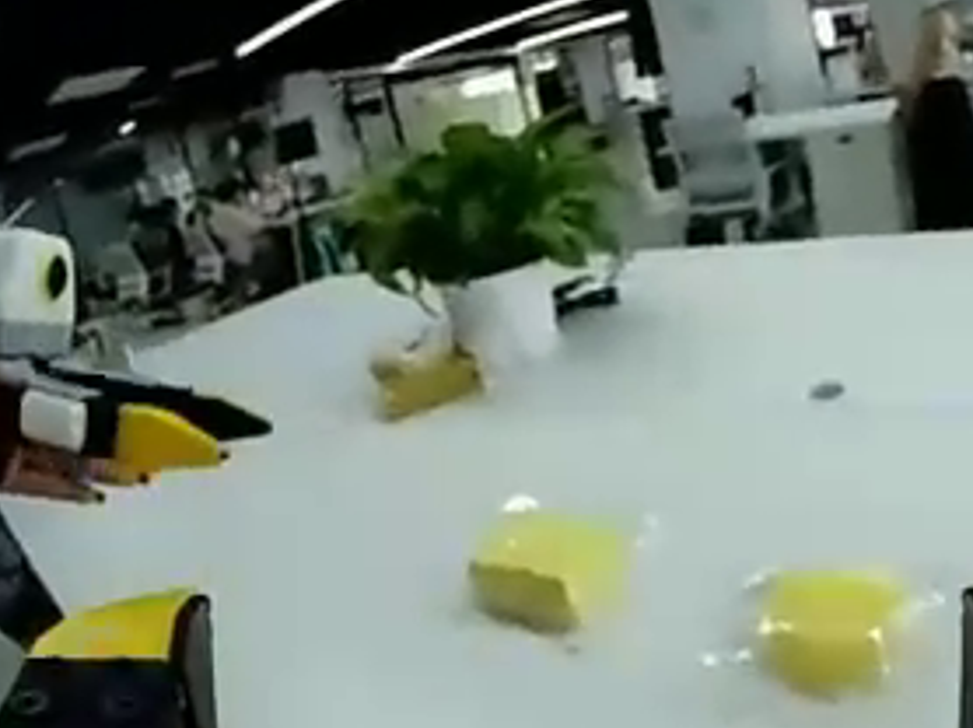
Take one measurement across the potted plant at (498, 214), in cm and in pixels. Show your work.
Real size ~ 30.4 cm
Edge pixels: (428, 302), (570, 124)
Size in the image = sqrt((570 - 428)**2 + (302 - 124)**2) = 228 px
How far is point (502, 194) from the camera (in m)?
0.917
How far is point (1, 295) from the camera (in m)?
0.272
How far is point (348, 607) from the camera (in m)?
0.505
